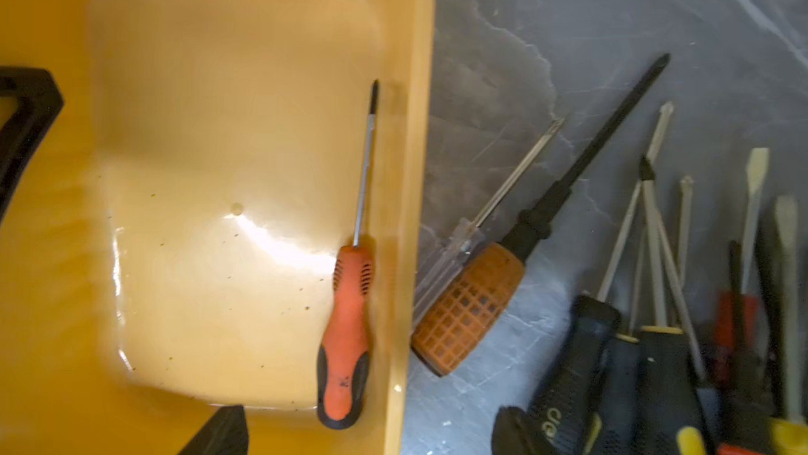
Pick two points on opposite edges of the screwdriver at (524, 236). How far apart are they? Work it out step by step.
Physical size ~ 18.5 cm
Edges: (424, 362), (669, 56)
Apparent size = sqrt((669 - 424)**2 + (362 - 56)**2) = 392 px
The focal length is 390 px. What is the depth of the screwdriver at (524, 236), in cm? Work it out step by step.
Distance from the camera = focal length * physical size / apparent size = 390 * 18.5 / 392 = 18.4 cm
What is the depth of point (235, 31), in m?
0.186
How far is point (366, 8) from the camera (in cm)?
18.1
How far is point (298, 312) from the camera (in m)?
0.202
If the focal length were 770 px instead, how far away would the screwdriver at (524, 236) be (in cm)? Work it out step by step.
Distance from the camera = focal length * physical size / apparent size = 770 * 18.5 / 392 = 36.3 cm
